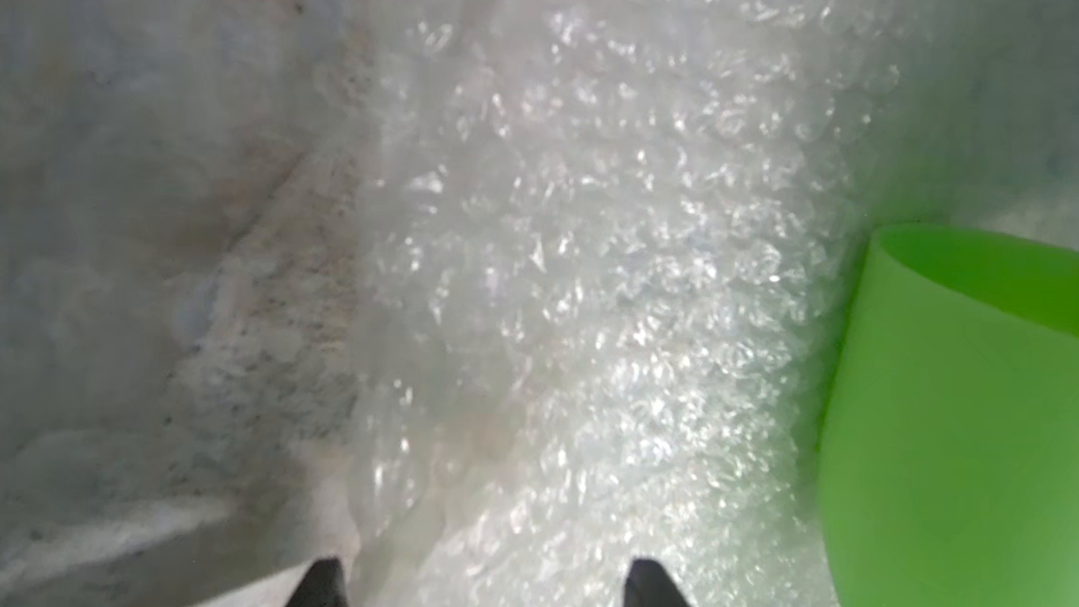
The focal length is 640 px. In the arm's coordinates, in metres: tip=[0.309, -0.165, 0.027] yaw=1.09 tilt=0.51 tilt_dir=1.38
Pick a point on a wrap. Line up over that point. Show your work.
Wrap: pixel (569, 133)
Going straight down, the gripper lands at: (428, 490)
Offset right in the image ≈ 0.025 m
Offset up in the image ≈ 0.057 m
Image right, in the arm's axes = (cos(yaw), sin(yaw)) = (cos(1.09), sin(1.09)) = (0.462, 0.887)
Image up, in the arm's axes = (-sin(yaw), cos(yaw)) = (-0.887, 0.462)
Move = offset right × image right + offset up × image up = 0.025 × (0.462, 0.887) + 0.057 × (-0.887, 0.462) = (-0.039, 0.049) m
Goal = tip + move = (0.309, -0.165) + (-0.039, 0.049) = (0.270, -0.116) m
Length of the move = √((-0.039)² + 0.049²) = 0.063 m
Lined up before moving (within 0.02 m)? 0.063 ≥ 0.02, so no
